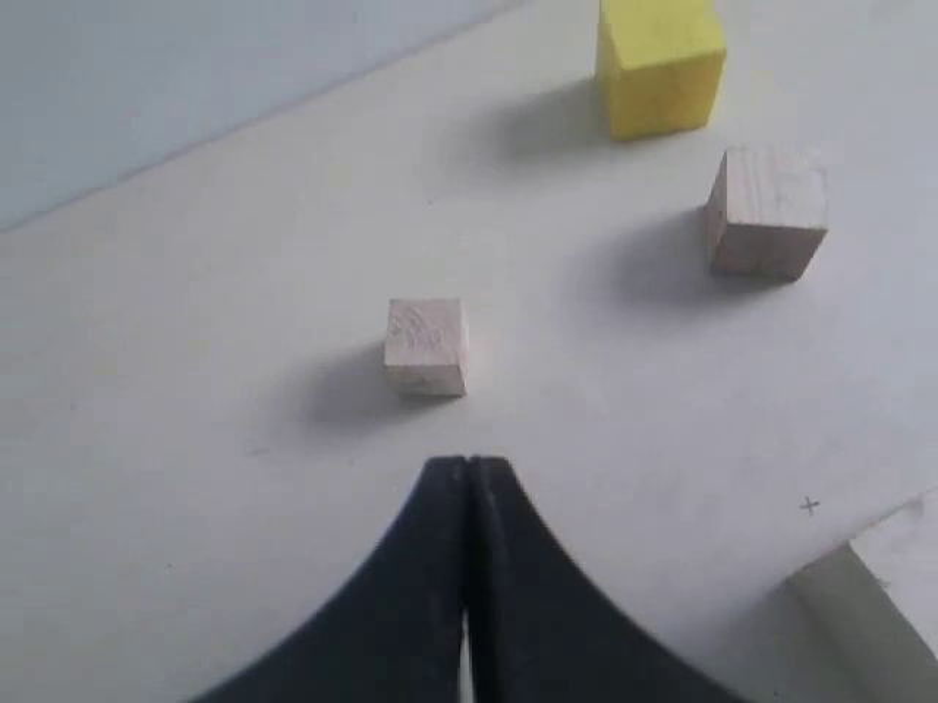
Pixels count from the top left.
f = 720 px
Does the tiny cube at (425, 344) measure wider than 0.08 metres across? No
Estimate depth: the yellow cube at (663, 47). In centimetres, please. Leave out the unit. 41.4
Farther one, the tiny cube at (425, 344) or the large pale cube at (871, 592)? tiny cube
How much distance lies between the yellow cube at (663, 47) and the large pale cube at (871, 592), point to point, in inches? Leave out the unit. 11.7
